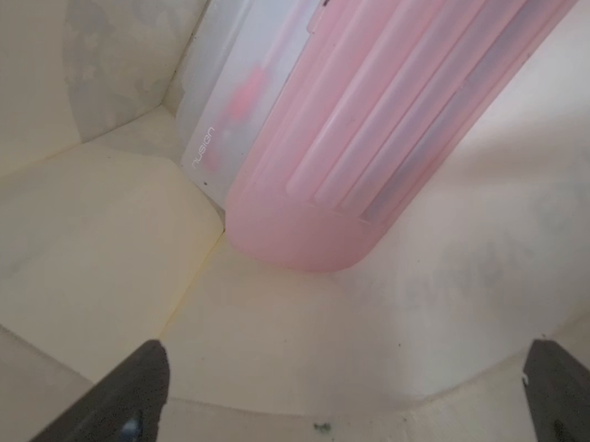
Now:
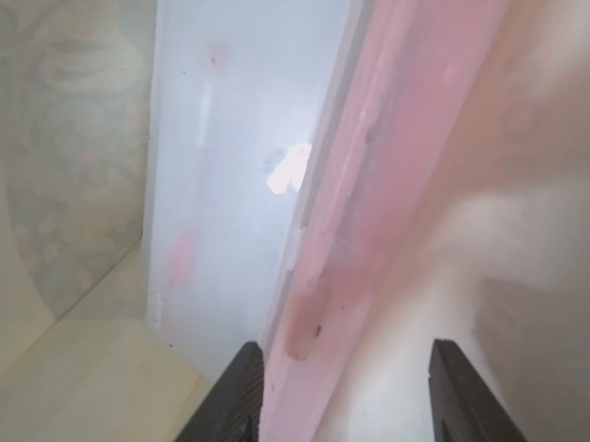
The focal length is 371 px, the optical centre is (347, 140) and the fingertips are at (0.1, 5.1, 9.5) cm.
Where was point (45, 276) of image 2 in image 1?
[78, 93]
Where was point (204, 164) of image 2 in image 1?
out of view
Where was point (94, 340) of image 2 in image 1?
[123, 168]
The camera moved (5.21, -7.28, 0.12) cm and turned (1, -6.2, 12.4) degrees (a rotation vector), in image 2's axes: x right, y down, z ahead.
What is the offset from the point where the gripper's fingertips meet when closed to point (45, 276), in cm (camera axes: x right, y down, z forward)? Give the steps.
In image 1: (78, 93)
Lens distortion: small, but non-square pixels can throw off triangulation
Estimated depth ≈ 21.7 cm
Right of the camera ≈ -17.7 cm
Down from the camera ≈ 7.4 cm
Offset = (right, down, depth) - fingertips = (-17.7, 7.4, 21.7) - (0.1, 5.1, 9.5) = (-17.8, 2.3, 12.2) cm
Between the fingers? no
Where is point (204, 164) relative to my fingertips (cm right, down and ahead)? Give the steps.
In image 1: out of view, so can't triangulate
Estimated depth ≈ 15.9 cm
Right of the camera = (x - centre x) × depth / focal length = (204 - 347) × 15.9 / 371 = -6.1 cm
Down from the camera = (y - centre y) × depth / focal length = (164 - 140) × 15.9 / 371 = 1.0 cm
Offset = (right, down, depth) - fingertips = (-6.1, 1.0, 15.9) - (0.1, 5.1, 9.5) = (-6.2, -4.1, 6.4) cm
Between the fingers? no
